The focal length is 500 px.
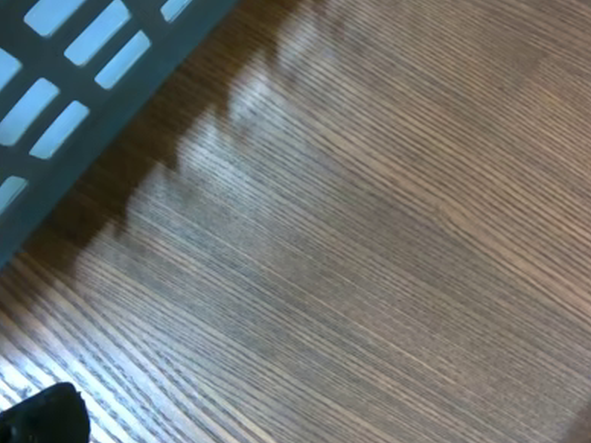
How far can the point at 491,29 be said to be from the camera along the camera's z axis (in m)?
0.24

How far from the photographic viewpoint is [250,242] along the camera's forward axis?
0.24m

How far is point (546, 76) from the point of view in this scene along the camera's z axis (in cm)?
23.0

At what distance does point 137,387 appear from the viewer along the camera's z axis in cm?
23.3

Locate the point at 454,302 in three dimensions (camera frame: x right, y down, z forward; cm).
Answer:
(7.3, 3.7, 21.9)

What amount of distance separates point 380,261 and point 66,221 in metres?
0.15

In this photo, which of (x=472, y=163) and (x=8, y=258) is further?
(x=8, y=258)

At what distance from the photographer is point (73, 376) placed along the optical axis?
238mm

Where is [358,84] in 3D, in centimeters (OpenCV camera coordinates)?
(3.2, -6.7, 24.3)

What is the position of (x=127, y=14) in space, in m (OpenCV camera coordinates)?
(-0.063, -0.078, 0.196)

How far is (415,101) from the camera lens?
0.24 metres

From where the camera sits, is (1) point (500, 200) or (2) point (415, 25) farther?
(2) point (415, 25)

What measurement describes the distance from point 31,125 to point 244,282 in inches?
4.14

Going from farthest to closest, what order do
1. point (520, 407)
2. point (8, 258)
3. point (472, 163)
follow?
point (8, 258)
point (472, 163)
point (520, 407)

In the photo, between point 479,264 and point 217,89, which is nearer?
point 479,264

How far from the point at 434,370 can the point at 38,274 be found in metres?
0.19

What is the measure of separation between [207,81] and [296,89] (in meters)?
0.04

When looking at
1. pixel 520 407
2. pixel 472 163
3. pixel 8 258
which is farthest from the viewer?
pixel 8 258

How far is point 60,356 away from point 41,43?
5.65 inches

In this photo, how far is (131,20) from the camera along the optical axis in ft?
0.63

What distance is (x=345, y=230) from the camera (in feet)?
0.76

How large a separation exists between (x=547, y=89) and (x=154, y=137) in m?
0.19

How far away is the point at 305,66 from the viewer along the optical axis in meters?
0.25
